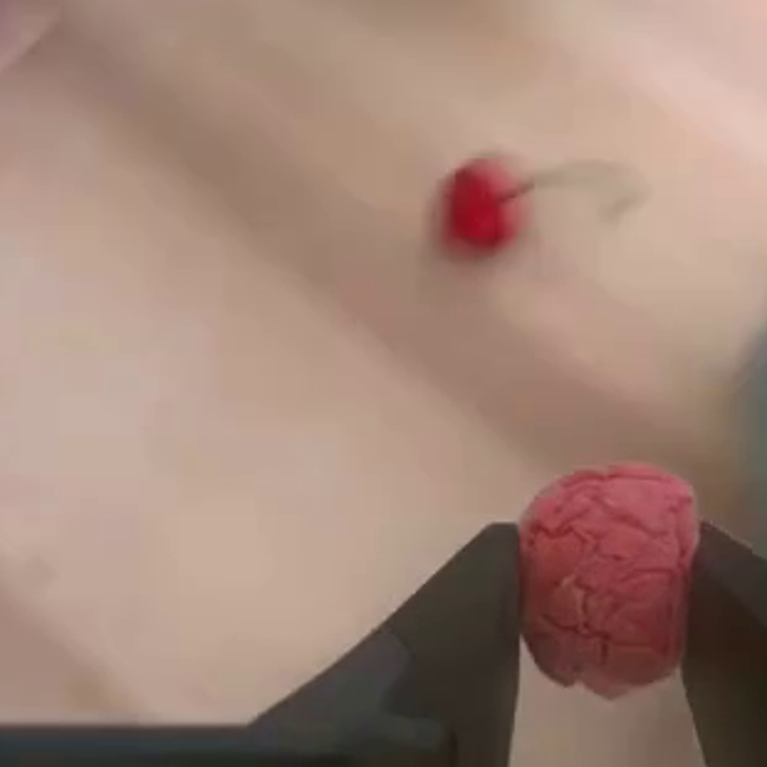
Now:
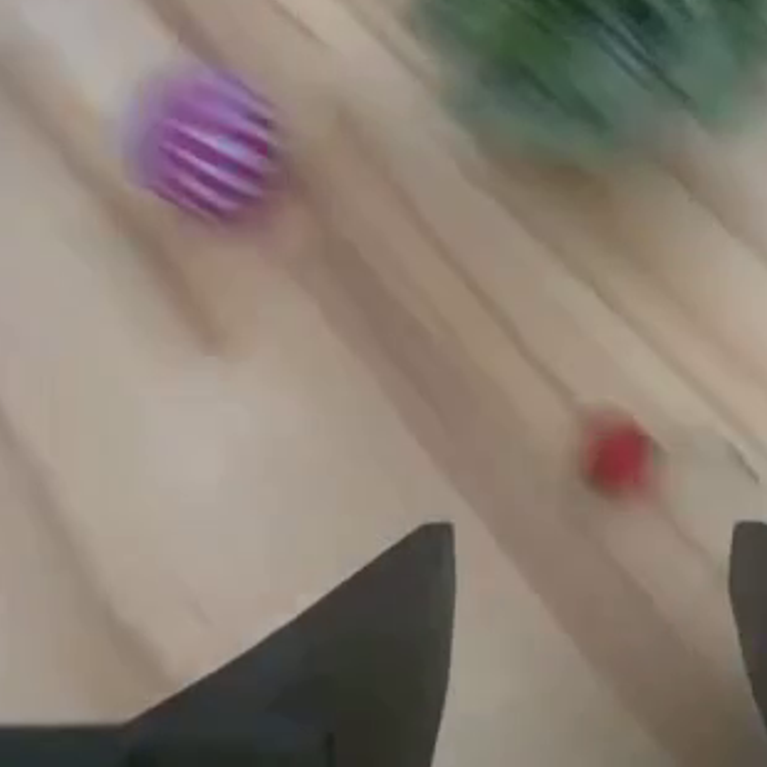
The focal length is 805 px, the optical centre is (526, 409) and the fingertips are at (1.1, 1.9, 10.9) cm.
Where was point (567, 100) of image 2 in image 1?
out of view
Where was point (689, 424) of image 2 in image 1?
[551, 160]
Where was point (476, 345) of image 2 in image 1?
[280, 124]
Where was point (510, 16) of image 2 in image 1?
out of view
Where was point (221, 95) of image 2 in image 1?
out of view
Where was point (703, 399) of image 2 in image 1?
[558, 138]
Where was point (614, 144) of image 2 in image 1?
out of view
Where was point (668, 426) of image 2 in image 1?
[528, 164]
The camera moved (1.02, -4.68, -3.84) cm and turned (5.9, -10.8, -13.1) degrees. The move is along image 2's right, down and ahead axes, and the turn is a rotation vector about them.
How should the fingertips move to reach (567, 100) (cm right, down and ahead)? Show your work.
In image 1: out of view, so can't triangulate
Depth ≈ 24.6 cm
Right of the camera = (x - centre x) · depth / focal length = (567 - 526) · 24.6 / 805 = 1.3 cm
Down from the camera = (y - centre y) · depth / focal length = (100 - 409) · 24.6 / 805 = -9.4 cm
Offset = (right, down, depth) - fingertips = (1.3, -9.4, 24.6) - (1.1, 1.9, 10.9) = (0.2, -11.3, 13.7) cm
Between the fingers? no
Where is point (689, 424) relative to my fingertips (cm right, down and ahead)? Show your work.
In image 1: (551, 160)
Lens distortion: small
Without the rotation = (551, 160) rotated by (-5.9, 10.8, 13.1) degrees = (749, 271)
Disparity in y = 271 - 424 = -153 px
Pixels from centre = 271 - 409 = -138 px
Depth = (focal length · move down - pixels from centre · move ahead) / disparity = (805 · (-4.68) - (-138) · (-3.84)) / (-153) = (-3767.4 - 529.92) / (-153) = -4297.32 / (-153) = 28.1 cm
Right of the camera = (x - centre x) · depth / focal length = (689 - 526) · 28.1 / 805 = 5.7 cm
Down from the camera = (y - centre y) · depth / focal length = (424 - 409) · 28.1 / 805 = 0.5 cm
Offset = (right, down, depth) - fingertips = (5.7, 0.5, 28.1) - (1.1, 1.9, 10.9) = (4.6, -1.4, 17.2) cm
Between the fingers? no
